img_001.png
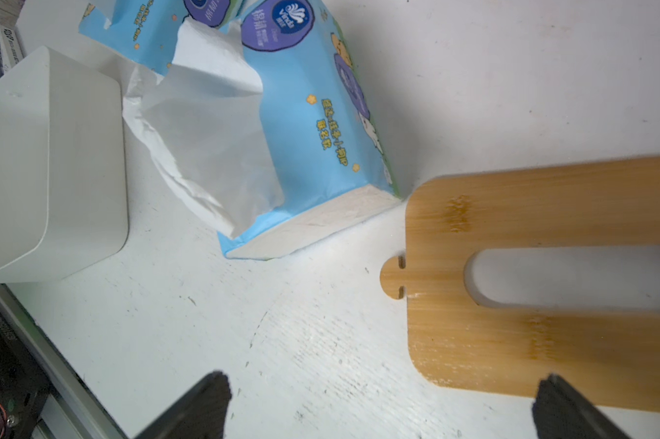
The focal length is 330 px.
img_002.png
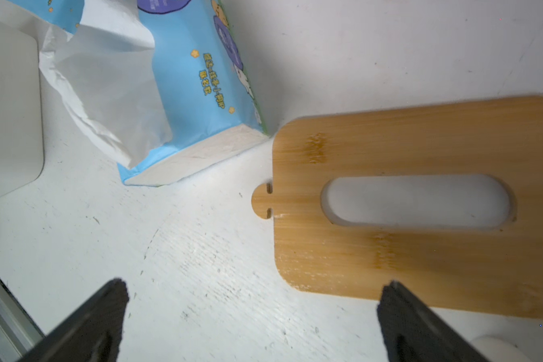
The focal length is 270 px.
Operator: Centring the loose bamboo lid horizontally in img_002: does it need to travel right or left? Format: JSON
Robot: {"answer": "left"}
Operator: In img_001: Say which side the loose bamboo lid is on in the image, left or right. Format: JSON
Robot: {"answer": "right"}
